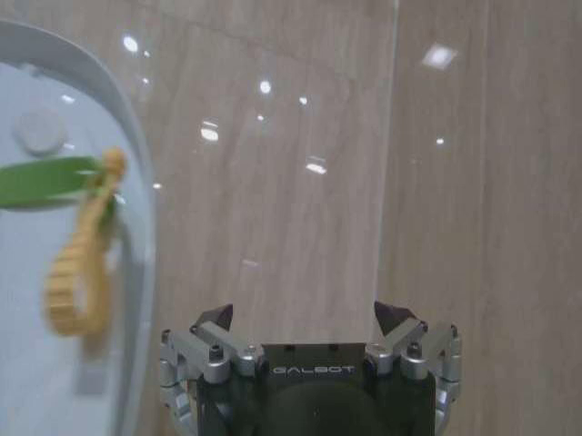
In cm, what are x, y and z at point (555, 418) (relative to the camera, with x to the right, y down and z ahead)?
(21.3, 12.1, 23.2)

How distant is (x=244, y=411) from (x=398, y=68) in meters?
0.635

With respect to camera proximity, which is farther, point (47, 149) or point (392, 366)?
point (47, 149)

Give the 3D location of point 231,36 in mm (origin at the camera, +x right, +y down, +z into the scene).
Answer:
(-119, -269, 577)

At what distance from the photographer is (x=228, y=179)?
1.799ft

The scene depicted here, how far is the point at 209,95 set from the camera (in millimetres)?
557

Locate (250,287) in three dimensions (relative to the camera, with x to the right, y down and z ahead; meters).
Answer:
(-0.075, 0.093, 0.535)

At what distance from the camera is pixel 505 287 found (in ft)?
0.967

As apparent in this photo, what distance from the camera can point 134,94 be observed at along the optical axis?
53.2 centimetres

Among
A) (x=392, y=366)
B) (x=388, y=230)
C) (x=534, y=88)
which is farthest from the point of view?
(x=388, y=230)

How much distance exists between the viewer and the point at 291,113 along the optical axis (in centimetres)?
58.4

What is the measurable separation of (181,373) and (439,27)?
1.796ft

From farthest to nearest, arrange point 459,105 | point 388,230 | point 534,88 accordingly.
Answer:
point 388,230 → point 459,105 → point 534,88

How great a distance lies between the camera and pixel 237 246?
539 millimetres

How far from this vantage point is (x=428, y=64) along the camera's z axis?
0.503 metres

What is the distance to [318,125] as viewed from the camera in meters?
0.593

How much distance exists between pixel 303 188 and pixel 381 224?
16.9cm

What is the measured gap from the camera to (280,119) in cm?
57.9

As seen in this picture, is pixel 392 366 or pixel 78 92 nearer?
pixel 392 366

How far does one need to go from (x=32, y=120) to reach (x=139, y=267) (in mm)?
129

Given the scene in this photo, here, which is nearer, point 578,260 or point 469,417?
point 578,260

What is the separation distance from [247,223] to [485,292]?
376 millimetres

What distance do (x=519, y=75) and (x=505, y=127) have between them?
0.043 meters
